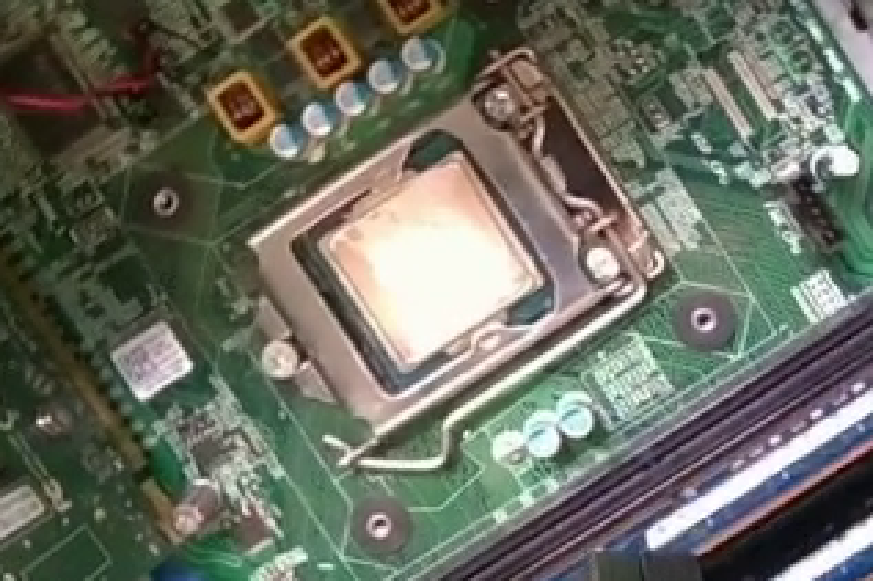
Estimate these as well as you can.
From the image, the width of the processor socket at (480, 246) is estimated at 6.8 centimetres.
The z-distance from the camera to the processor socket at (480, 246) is 20.5 centimetres.
